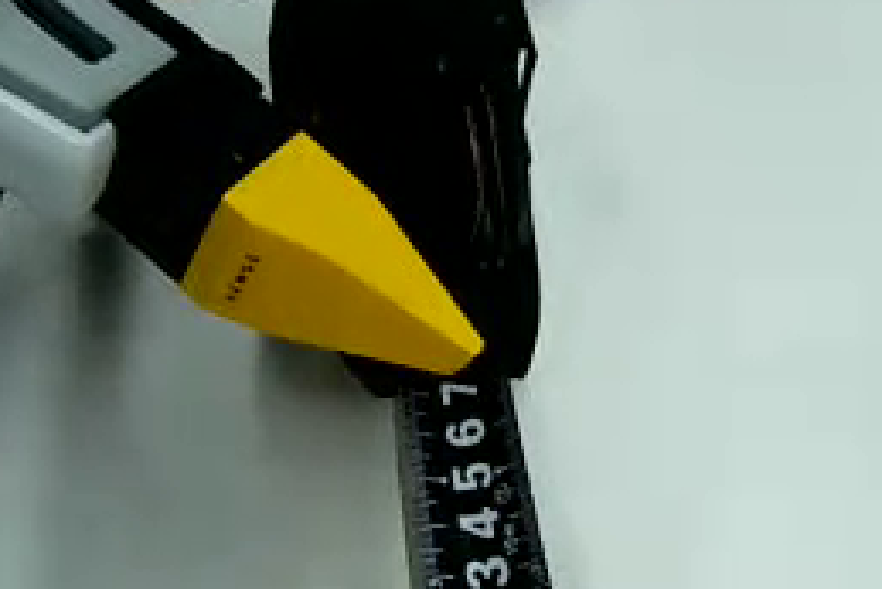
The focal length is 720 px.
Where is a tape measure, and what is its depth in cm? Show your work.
Pixel: (481, 577)
Opposite edges: (414, 573), (540, 546)
Apparent size = sqrt((540 - 414)^2 + (573 - 546)^2) = 129 px
True size ≈ 2.2 cm
Distance from the camera = focal length * true size / apparent size = 720 * 2.2 / 129 = 12.3 cm
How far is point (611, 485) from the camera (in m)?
0.148
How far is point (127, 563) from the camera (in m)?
0.144
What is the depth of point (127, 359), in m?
0.174
